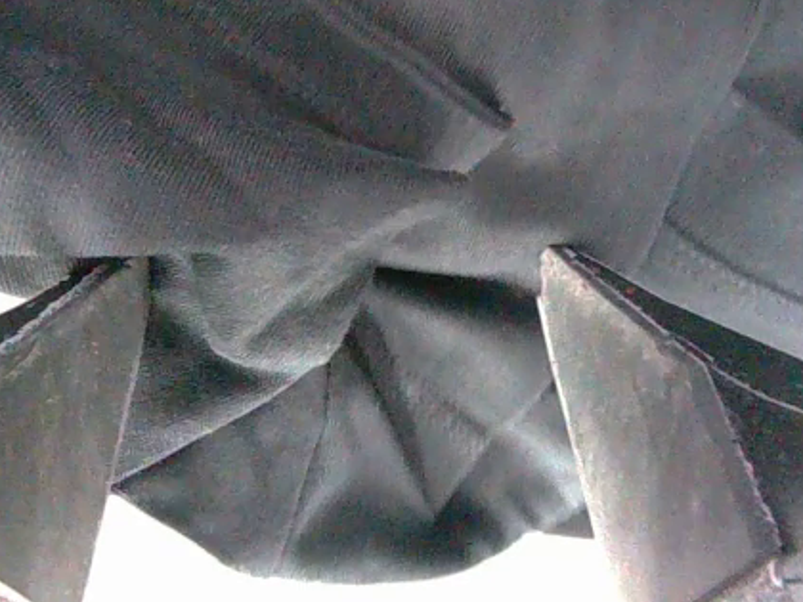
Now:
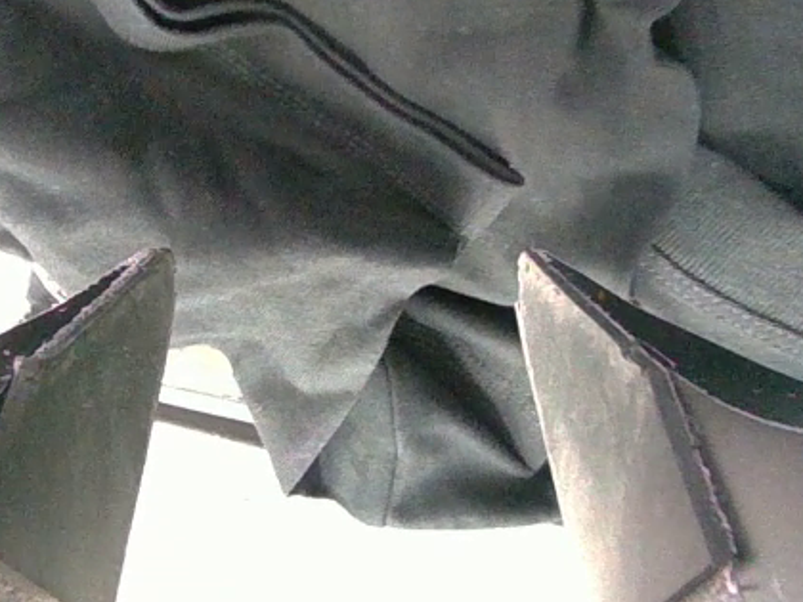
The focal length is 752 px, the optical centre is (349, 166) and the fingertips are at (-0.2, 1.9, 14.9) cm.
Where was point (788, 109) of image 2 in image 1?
out of view
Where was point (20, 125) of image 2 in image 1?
out of view
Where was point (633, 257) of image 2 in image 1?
[631, 217]
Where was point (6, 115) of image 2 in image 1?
out of view
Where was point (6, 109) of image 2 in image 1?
out of view
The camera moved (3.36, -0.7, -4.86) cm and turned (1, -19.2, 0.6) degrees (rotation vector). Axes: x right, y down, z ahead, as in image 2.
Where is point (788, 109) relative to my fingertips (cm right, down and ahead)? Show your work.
Same point in image 1: out of view, so can't triangulate
Depth ~ 13.1 cm
Right of the camera = (x - centre x) * depth / focal length = (788 - 349) * 13.1 / 752 = 7.6 cm
Down from the camera = (y - centre y) * depth / focal length = (109 - 166) * 13.1 / 752 = -1.0 cm
Offset = (right, down, depth) - fingertips = (7.6, -1.0, 13.1) - (-0.2, 1.9, 14.9) = (7.8, -2.9, -1.8) cm
Between the fingers? no
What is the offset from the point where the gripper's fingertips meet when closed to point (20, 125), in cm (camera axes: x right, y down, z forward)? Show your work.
Same point in image 1: out of view, so can't triangulate
Depth ~ 16.8 cm
Right of the camera = (x - centre x) * depth / focal length = (20 - 349) * 16.8 / 752 = -7.3 cm
Down from the camera = (y - centre y) * depth / focal length = (125 - 166) * 16.8 / 752 = -0.9 cm
Offset = (right, down, depth) - fingertips = (-7.3, -0.9, 16.8) - (-0.2, 1.9, 14.9) = (-7.1, -2.8, 1.9) cm
Between the fingers? no
